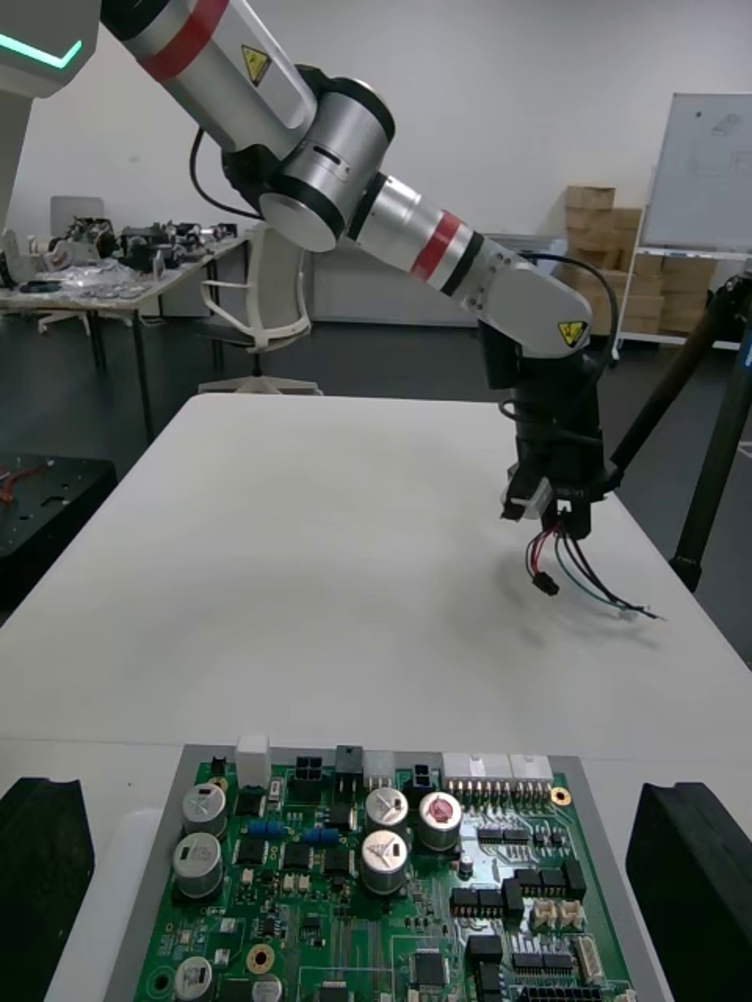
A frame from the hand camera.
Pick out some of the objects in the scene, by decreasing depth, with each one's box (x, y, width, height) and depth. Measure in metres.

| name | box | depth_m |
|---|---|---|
| cardboard box | [567, 229, 53, 23] | 4.538 |
| cardboard box | [625, 316, 36, 17] | 4.530 |
| cardboard box | [661, 293, 46, 40] | 4.493 |
| cardboard box | [566, 208, 48, 24] | 4.468 |
| cardboard box | [624, 294, 40, 36] | 4.459 |
| cardboard box | [614, 230, 22, 41] | 4.452 |
| white office chair | [38, 196, 94, 142] | 4.441 |
| cardboard box | [566, 186, 50, 24] | 4.412 |
| cardboard box | [613, 208, 29, 25] | 4.408 |
| cardboard box | [663, 258, 55, 36] | 4.382 |
| cardboard box | [634, 255, 30, 28] | 4.338 |
| whiteboard | [641, 94, 111, 156] | 3.962 |
| white office chair | [199, 225, 122, 171] | 3.119 |
| cluttered work desk | [0, 235, 251, 208] | 2.614 |
| black tripod | [609, 271, 143, 321] | 1.034 |
| cluttered work desk | [0, 395, 752, 471] | 0.697 |
| green circuit board | [133, 761, 503, 241] | 0.223 |

